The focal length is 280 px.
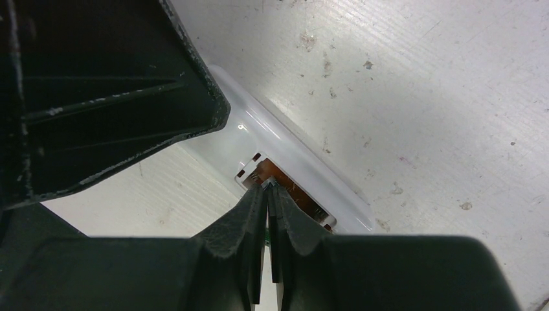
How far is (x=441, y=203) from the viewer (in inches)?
6.14

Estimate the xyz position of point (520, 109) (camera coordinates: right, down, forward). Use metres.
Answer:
(0.119, -0.022, 0.133)

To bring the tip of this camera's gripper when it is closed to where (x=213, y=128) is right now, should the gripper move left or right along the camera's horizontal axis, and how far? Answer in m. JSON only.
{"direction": "left", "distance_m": 0.022}

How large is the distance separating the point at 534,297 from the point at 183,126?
0.215 metres

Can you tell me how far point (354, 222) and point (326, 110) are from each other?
0.211 ft

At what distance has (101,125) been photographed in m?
0.080

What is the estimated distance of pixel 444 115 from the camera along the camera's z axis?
0.141 meters

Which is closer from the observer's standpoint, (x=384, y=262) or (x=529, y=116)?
(x=384, y=262)

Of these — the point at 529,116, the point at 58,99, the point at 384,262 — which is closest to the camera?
the point at 384,262

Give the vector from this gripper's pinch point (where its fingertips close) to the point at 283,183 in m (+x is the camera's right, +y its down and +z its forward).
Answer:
(0.009, -0.003, 0.005)

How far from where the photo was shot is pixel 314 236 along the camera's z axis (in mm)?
80

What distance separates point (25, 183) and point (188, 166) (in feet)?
0.400

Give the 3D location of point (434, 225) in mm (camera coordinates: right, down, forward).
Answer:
(94, 41, 161)

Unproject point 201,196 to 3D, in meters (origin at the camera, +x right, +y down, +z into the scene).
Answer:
(-0.048, 0.028, 0.189)

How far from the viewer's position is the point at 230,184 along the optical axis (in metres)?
0.172

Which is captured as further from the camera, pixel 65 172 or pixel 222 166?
pixel 222 166

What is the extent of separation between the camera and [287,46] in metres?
0.147

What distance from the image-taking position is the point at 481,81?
13.3 centimetres

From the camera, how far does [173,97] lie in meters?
0.097

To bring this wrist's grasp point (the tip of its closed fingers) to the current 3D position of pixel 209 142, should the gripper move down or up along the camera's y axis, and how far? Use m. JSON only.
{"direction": "up", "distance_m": 0.026}

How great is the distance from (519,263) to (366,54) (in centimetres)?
14.6

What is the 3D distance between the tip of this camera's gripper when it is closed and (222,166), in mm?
33

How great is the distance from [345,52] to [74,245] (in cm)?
14.0

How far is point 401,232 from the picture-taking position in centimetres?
16.6

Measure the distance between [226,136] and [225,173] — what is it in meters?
0.024

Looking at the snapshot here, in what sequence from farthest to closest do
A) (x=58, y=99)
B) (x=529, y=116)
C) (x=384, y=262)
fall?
1. (x=529, y=116)
2. (x=58, y=99)
3. (x=384, y=262)

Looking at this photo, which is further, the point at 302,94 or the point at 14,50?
the point at 302,94
